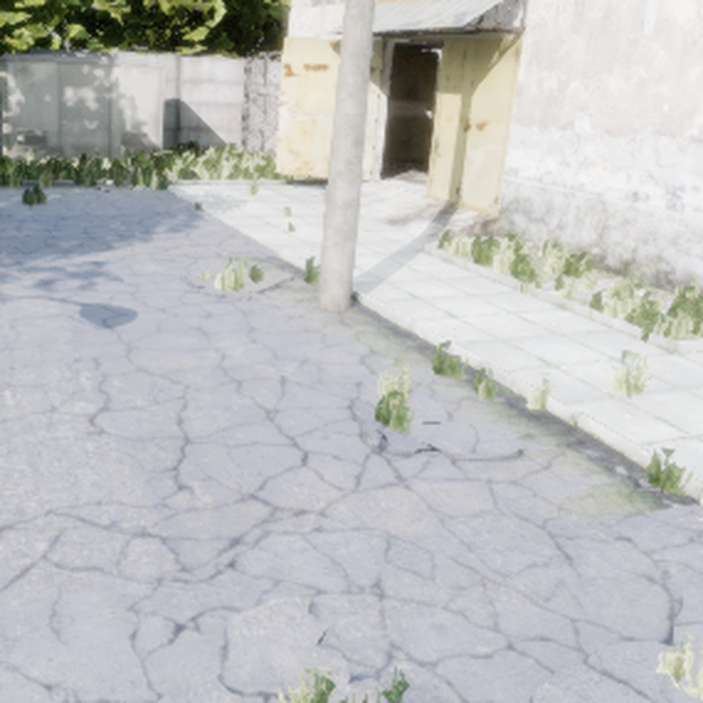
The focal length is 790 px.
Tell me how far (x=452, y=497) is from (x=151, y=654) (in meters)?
3.05

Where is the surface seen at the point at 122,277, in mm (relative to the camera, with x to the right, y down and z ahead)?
(-3747, -1215, 12306)

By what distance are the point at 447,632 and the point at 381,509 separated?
56.6 inches

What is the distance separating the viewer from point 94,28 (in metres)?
30.5

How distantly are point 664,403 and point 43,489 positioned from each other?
6784 millimetres

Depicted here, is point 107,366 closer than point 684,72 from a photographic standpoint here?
Yes

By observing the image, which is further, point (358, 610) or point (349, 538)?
point (349, 538)

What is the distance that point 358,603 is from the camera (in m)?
5.42

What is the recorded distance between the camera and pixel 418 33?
20.0 meters

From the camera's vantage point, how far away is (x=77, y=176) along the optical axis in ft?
67.8

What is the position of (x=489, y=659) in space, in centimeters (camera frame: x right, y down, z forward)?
(77, 182, 510)

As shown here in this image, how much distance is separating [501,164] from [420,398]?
34.9ft

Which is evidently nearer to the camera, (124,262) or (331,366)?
(331,366)

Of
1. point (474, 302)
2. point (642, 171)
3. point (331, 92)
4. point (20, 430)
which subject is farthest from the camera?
point (331, 92)

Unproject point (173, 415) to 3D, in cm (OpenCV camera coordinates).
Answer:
(-179, 62, 773)

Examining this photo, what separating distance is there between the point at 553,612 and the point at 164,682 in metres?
2.61

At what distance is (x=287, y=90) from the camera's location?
22.1 metres

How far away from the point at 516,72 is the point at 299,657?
15.1 meters

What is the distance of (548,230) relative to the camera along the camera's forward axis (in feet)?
55.5

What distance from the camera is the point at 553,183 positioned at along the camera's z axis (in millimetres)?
16653

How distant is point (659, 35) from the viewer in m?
14.2

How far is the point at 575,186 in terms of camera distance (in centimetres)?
1615

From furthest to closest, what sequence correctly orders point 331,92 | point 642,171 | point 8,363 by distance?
point 331,92 → point 642,171 → point 8,363
